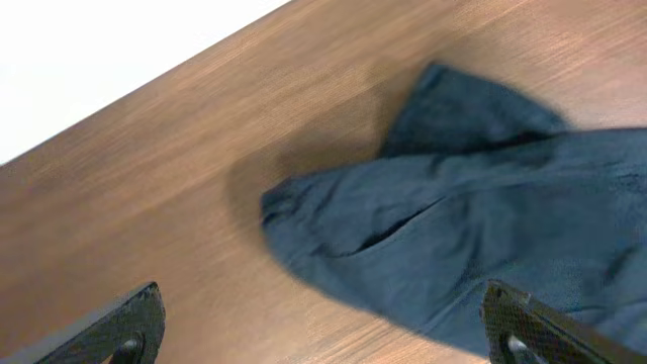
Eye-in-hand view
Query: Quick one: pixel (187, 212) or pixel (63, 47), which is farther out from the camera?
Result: Pixel (187, 212)
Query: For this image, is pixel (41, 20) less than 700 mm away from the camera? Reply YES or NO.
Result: YES
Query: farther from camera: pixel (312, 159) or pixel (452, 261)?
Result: Pixel (312, 159)
